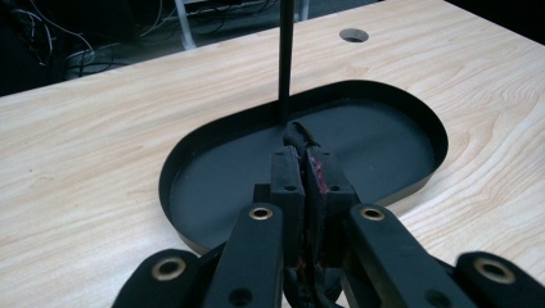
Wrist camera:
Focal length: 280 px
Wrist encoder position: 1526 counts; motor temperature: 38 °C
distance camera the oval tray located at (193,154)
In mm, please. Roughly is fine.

300 millimeters.

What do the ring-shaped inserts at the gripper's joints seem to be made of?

They seem to be made of a brass-coloured metal.

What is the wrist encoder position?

The wrist encoder reads 1526 counts.

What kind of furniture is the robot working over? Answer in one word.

Table

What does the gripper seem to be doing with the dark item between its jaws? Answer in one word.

Gripping

